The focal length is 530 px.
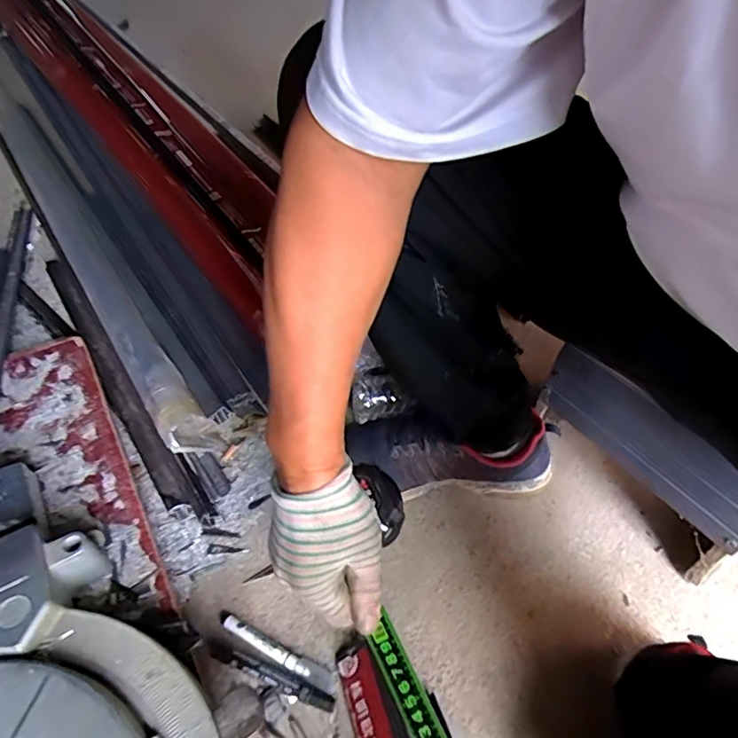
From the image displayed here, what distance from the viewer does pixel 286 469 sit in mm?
389

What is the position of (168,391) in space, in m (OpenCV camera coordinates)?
(-0.249, 0.028, 0.660)

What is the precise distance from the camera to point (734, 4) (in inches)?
6.96

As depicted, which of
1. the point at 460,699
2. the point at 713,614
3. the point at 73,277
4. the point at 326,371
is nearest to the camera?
the point at 326,371

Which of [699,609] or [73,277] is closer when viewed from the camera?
[699,609]

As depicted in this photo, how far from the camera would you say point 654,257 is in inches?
12.54

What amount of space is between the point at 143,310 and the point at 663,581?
2.514 feet

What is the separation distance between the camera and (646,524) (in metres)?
0.631

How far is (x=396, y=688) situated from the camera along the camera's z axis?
382mm

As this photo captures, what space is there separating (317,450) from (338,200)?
0.554 ft

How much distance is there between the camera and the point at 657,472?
0.557 m

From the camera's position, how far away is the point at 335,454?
0.389 meters

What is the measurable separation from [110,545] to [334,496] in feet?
0.997

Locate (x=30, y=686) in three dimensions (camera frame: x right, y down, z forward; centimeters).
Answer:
(-25.6, 24.0, 40.3)

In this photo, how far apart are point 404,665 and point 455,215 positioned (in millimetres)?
359

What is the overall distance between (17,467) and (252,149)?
89.8cm

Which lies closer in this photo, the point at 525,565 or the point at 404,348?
the point at 404,348

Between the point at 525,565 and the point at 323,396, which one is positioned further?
the point at 525,565

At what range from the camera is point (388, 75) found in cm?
26.4

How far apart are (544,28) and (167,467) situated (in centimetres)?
56.4

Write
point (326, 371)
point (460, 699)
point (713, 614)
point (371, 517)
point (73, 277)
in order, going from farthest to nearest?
point (73, 277) → point (713, 614) → point (460, 699) → point (371, 517) → point (326, 371)

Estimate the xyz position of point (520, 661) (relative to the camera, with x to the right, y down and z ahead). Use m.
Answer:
(0.150, 0.290, 0.529)

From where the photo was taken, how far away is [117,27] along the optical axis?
5.675 ft
